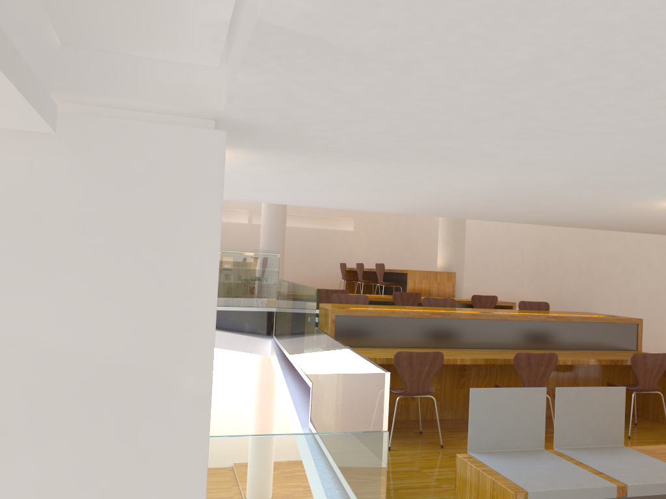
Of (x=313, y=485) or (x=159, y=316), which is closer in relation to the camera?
(x=159, y=316)

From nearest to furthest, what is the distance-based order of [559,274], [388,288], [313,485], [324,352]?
[313,485] < [324,352] < [559,274] < [388,288]

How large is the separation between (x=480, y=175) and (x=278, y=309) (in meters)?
5.99

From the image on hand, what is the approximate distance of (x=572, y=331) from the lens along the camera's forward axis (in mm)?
5428

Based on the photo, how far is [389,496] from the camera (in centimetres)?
321

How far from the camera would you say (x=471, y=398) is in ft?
9.78

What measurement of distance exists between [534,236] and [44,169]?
9.50 meters

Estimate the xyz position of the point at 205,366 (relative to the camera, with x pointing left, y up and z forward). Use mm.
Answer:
(257, -236, 1160)

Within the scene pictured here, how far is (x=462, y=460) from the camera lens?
289 centimetres

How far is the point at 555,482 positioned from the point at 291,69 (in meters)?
2.41

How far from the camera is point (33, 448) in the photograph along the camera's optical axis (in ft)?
3.52

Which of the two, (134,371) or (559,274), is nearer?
(134,371)

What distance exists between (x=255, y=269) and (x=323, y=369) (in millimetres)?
3638

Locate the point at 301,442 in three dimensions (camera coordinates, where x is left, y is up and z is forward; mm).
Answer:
(144, -878, 2626)

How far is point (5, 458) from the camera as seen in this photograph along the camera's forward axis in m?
1.06

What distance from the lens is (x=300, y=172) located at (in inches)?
71.7

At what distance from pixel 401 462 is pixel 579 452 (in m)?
1.17

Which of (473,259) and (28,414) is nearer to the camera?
(28,414)

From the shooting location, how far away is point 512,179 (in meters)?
1.75

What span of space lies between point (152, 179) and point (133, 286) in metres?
0.22

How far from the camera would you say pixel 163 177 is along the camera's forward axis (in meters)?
1.14

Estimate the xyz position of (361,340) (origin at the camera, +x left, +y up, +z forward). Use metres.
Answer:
(-0.24, -0.77, 4.85)

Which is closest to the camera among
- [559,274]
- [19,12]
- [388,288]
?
[19,12]
